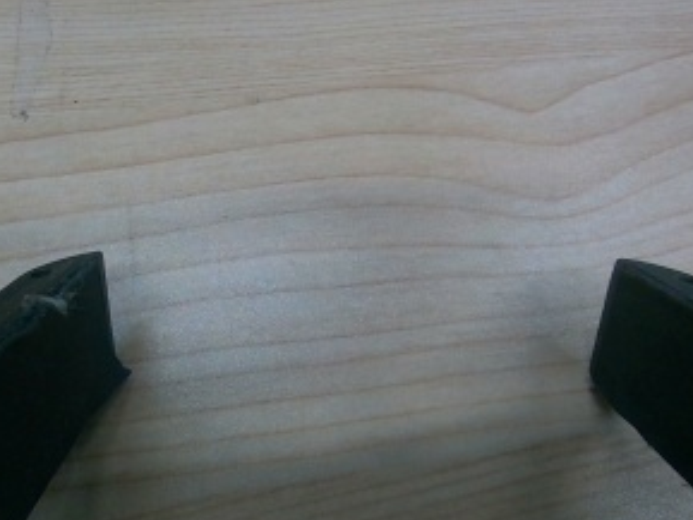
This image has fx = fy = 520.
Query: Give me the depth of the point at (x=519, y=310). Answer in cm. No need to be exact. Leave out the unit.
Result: 11
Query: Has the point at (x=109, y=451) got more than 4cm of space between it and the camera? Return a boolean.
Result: True
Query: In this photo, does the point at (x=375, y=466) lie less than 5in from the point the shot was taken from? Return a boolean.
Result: True
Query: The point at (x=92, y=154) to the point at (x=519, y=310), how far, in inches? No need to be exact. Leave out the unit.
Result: 4
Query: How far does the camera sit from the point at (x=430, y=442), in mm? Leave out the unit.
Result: 95
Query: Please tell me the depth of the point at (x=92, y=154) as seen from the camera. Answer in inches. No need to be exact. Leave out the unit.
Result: 5
